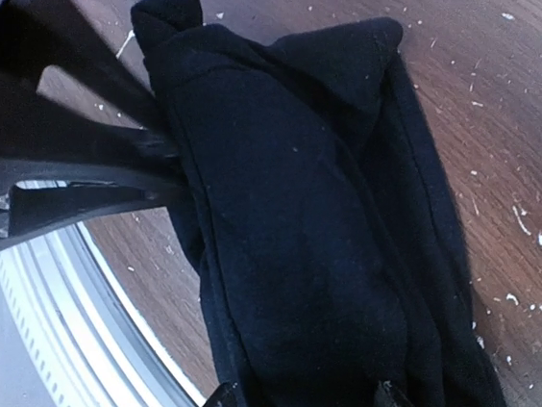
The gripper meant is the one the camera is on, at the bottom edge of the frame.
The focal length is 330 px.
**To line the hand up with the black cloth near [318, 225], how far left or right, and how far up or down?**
Move the gripper 0.3 cm right and 5.2 cm up.

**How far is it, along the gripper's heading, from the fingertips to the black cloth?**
Roughly 1.6 cm ahead of the tips.

